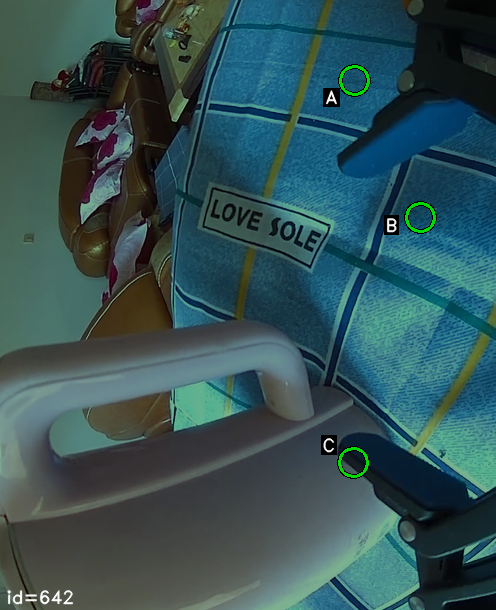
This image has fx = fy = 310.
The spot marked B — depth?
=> Somewhere near 13.8 centimeters.
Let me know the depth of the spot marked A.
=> Roughly 15.2 centimeters.
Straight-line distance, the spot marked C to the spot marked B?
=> Just about 12.3 centimeters.
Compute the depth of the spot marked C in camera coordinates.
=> It's roughly 8.9 centimeters from the lens.
